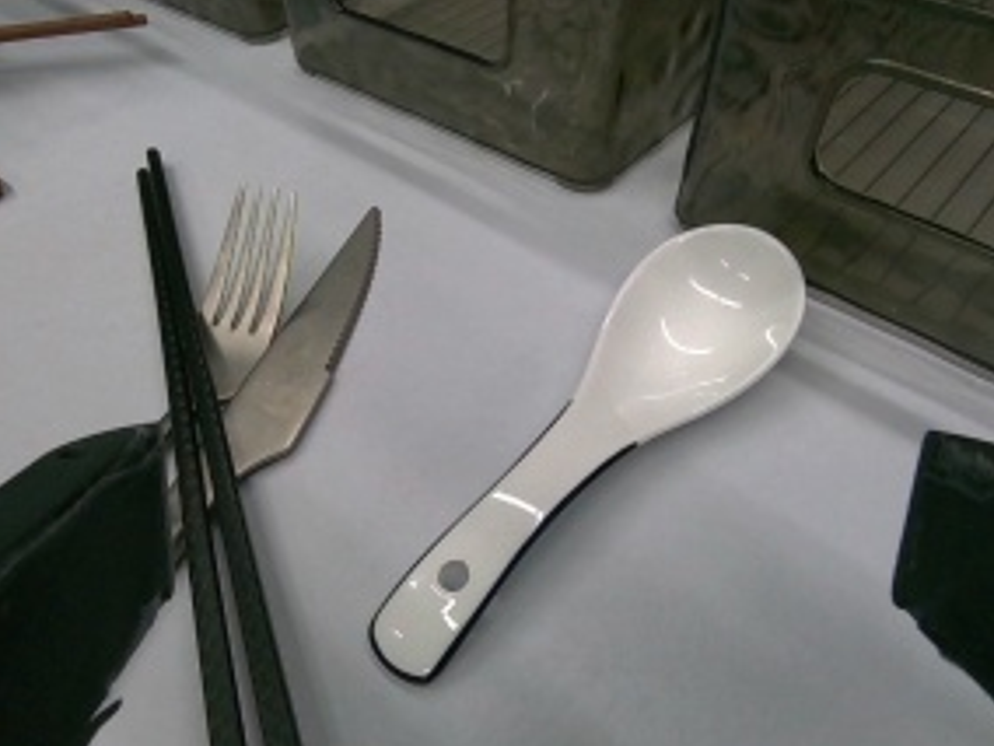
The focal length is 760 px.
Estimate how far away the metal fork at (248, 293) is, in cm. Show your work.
True size ~ 2.1 cm
Edges: (211, 282), (282, 304)
Apparent size = sqrt((282 - 211)**2 + (304 - 282)**2) = 74 px
Distance = focal length * true size / apparent size = 760 * 2.1 / 74 = 21.6 cm
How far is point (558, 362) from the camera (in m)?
0.195
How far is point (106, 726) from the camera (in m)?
0.140
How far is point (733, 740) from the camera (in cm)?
13.3
